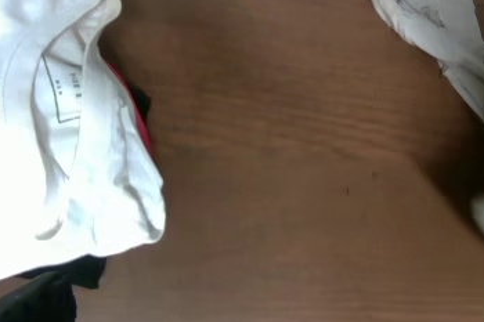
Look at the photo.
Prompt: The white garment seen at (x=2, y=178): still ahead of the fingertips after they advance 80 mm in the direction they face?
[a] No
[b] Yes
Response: [b]

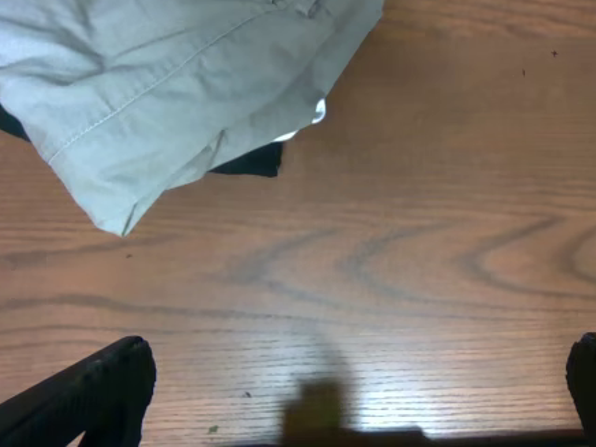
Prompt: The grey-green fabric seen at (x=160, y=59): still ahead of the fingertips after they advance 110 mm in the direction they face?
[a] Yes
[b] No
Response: [a]

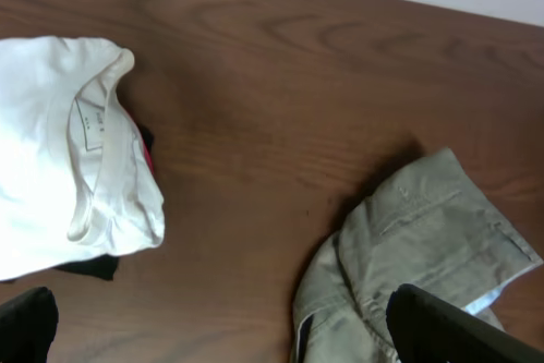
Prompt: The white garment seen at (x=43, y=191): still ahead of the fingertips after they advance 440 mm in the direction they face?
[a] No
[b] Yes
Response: [a]

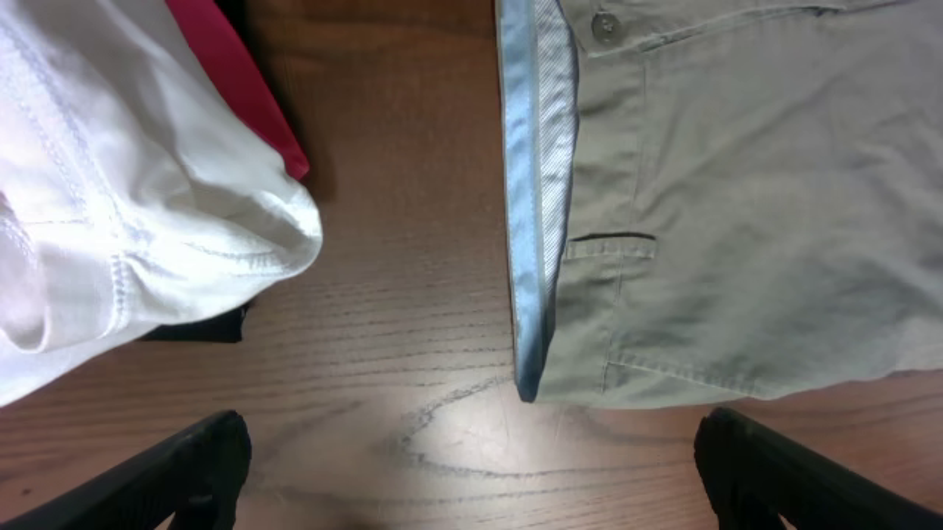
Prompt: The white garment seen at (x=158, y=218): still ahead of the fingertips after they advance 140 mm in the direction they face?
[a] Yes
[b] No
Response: [b]

